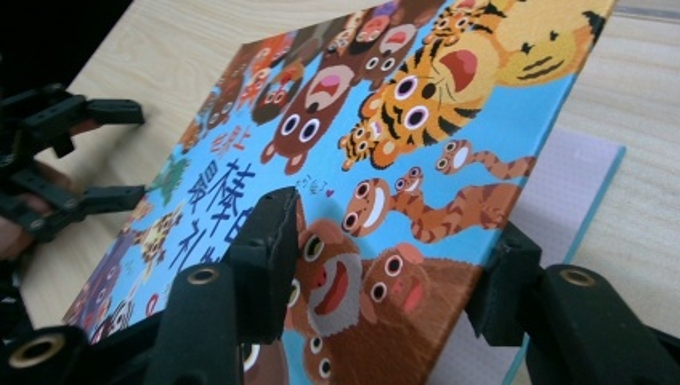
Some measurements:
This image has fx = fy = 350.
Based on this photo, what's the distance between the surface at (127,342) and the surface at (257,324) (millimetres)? That's roughly 24 millimetres.
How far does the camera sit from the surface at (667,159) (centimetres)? Somewhere near 14.5 centimetres.
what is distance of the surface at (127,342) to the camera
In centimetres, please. Approximately 6.4 centimetres.
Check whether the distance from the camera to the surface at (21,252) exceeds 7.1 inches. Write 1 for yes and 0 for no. 1
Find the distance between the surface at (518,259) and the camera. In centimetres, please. Maybe 7.0 centimetres.
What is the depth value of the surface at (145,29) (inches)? 15.7 inches.
